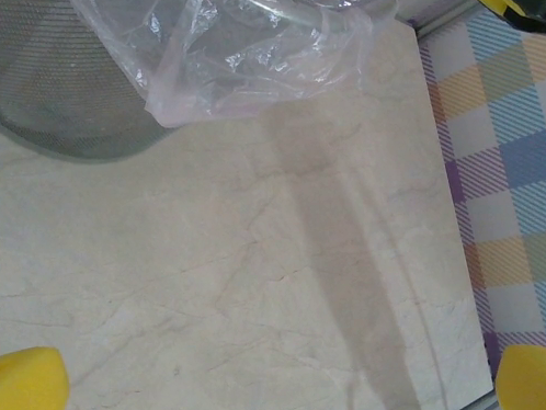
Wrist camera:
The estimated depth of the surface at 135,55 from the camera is 19 centimeters.
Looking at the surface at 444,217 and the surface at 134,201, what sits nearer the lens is the surface at 134,201.
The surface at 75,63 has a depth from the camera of 24 centimeters.
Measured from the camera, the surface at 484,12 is 84 centimeters away.
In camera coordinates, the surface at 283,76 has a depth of 20 centimeters.
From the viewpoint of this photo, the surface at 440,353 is 66 centimeters away.
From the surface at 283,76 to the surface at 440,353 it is 61 centimeters.
